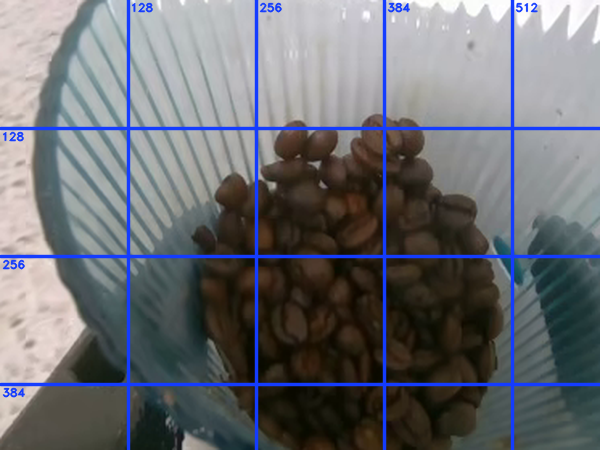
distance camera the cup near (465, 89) 135 mm
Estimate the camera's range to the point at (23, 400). 153 mm
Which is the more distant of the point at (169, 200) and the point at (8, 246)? the point at (8, 246)
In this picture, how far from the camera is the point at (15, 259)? 176 mm
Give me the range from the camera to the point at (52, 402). 76 mm
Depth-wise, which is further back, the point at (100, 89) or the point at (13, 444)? the point at (100, 89)
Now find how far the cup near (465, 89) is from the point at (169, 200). 80 mm
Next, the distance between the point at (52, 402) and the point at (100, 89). 51 mm
